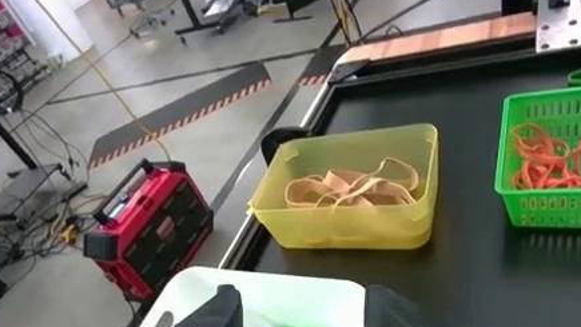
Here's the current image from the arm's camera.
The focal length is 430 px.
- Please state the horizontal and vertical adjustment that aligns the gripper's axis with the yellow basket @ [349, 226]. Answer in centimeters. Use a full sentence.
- To center the yellow basket @ [349, 226] on the tool axis, the gripper moves 7.2 cm to the right and 9.0 cm down.
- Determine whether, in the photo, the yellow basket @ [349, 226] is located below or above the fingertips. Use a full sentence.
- The yellow basket @ [349, 226] appears above the fingertips in the photo.
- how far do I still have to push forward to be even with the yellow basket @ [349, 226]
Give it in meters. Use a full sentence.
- Along where the gripper points, the separation between its tips and the yellow basket @ [349, 226] is 0.312 m.
